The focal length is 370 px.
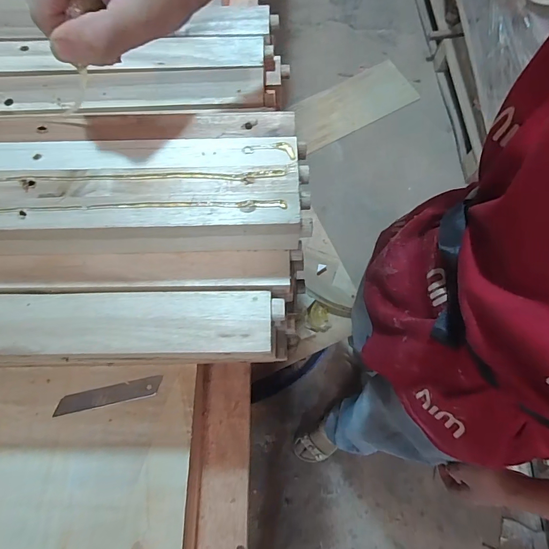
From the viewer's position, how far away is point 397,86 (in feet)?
5.292

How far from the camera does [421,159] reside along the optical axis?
1.481 metres

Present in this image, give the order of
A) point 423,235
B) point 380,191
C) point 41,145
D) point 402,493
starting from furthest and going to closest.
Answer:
point 380,191, point 402,493, point 423,235, point 41,145

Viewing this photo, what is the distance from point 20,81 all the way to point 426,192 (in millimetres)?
1367

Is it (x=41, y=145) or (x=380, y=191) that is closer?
(x=41, y=145)

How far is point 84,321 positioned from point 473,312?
0.280 meters

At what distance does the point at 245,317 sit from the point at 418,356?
25.1cm

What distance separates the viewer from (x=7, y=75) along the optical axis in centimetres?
33.1

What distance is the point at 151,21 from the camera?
0.631 feet

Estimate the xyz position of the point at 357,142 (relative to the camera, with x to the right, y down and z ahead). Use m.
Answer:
(0.340, -0.542, 1.509)

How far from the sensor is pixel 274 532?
105.2cm

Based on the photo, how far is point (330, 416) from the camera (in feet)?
3.409

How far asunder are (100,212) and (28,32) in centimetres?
27.2

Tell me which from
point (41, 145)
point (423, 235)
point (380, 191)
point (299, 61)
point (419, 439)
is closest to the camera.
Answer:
point (41, 145)

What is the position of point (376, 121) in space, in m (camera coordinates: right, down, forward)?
(0.429, -0.642, 1.537)

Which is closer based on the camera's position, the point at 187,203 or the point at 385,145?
the point at 187,203

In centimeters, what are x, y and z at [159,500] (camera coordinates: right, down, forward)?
(-10.3, 20.1, 32.7)

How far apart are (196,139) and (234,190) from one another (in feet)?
0.145

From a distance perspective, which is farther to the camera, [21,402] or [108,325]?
[21,402]

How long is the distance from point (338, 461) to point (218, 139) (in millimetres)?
1145

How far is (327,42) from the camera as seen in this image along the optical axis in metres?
1.618

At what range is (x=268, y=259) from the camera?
24.6 cm

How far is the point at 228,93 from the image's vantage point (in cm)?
31.9
